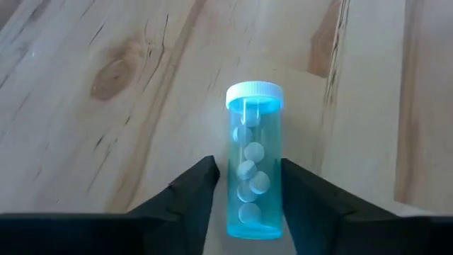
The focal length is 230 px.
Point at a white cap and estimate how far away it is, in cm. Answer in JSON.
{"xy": [253, 88], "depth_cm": 8.6}
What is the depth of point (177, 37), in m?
0.116
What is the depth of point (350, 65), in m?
0.120
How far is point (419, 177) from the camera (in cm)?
10.7
